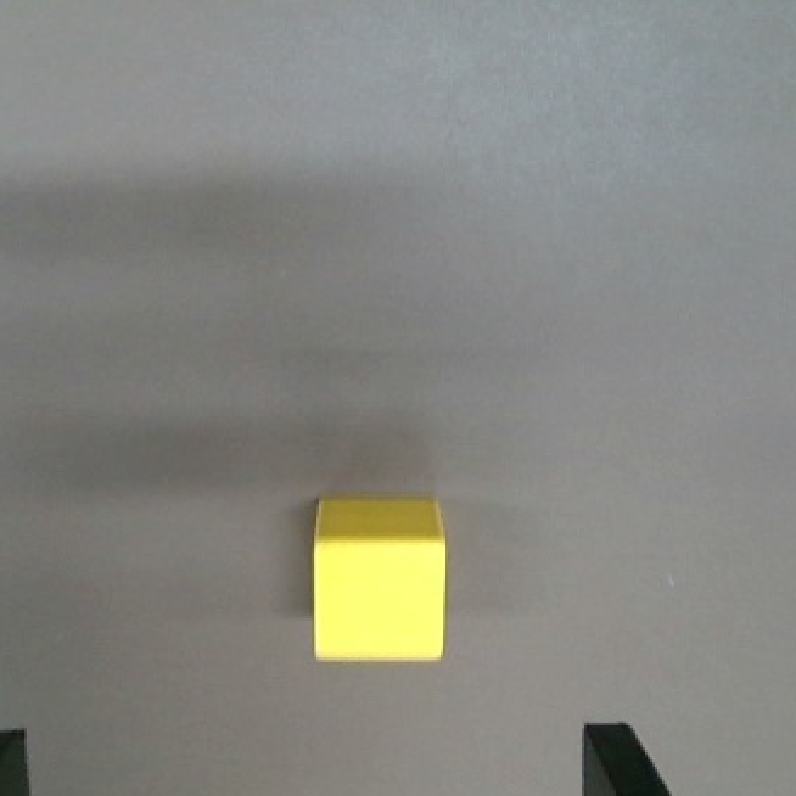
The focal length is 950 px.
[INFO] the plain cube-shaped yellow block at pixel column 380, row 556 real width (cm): 4.8
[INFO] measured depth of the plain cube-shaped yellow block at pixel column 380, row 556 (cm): 35.1
